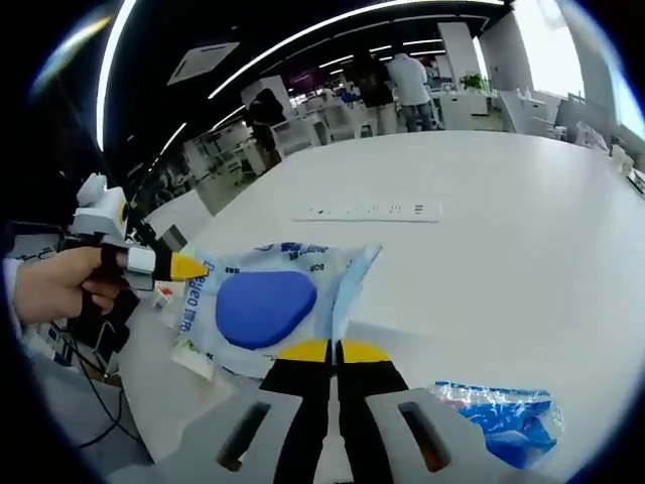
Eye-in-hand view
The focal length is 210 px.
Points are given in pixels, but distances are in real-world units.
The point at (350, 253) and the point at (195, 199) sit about 7 ft from each other.
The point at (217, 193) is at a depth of 15 ft.
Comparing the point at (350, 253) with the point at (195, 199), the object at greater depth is the point at (195, 199).
